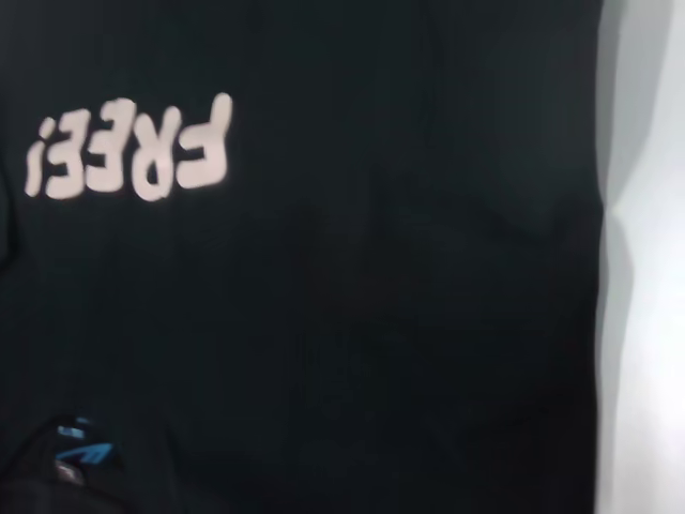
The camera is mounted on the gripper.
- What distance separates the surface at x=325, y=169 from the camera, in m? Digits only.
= 0.289
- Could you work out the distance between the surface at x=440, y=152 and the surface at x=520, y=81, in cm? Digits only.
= 3.9
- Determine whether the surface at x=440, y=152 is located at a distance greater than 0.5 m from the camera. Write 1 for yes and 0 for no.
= 0
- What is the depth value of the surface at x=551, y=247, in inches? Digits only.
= 9.1
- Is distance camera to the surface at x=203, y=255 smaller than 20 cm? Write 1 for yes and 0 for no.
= 0
